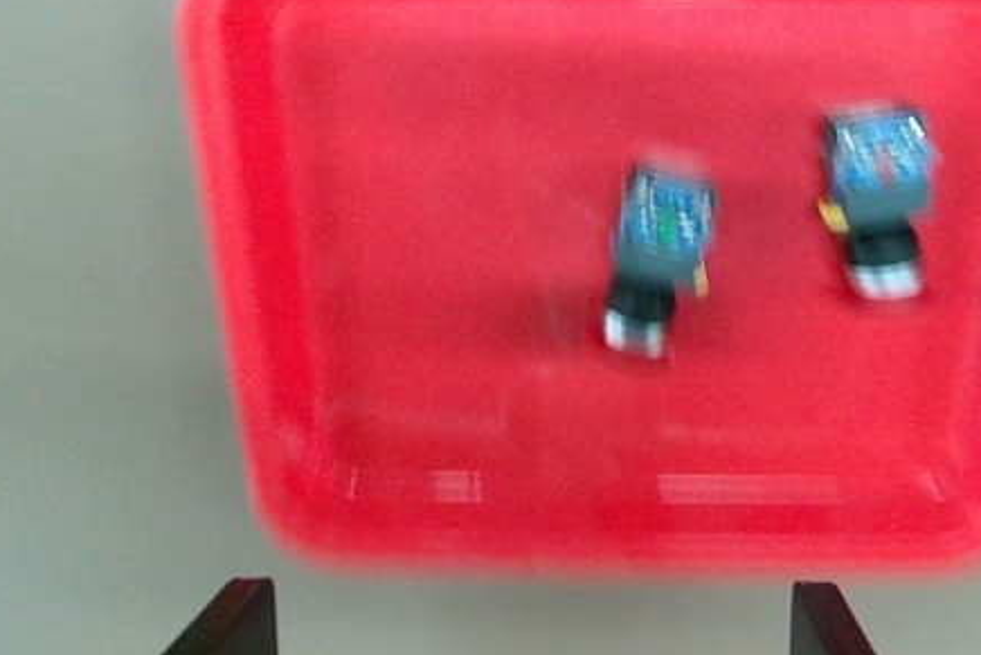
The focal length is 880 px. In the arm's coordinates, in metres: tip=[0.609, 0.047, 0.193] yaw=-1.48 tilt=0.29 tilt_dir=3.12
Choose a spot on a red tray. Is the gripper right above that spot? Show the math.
Red tray: at (428, 104)
Going straight down, the gripper lands at: (581, 234)
Offset right in the picture ≈ -0.058 m
Offset up in the picture ≈ 0.055 m
Picture right, in the arm's axes = (cos(yaw), sin(yaw)) = (cos(-1.48), sin(-1.48)) = (0.091, -0.996)
Picture up, in the arm's axes = (-sin(yaw), cos(yaw)) = (0.996, 0.091)
Move = offset right · picture right + offset up · picture up = -0.058 · (0.091, -0.996) + 0.055 · (0.996, 0.091) = (0.050, 0.063) m
New position = tip + move = (0.609, 0.047) + (0.050, 0.063) = (0.659, 0.110) m
Distance to move = √(0.050² + 0.063²) = 0.080 m
Lined up (within 0.02 m)? 0.080 ≥ 0.02, so no
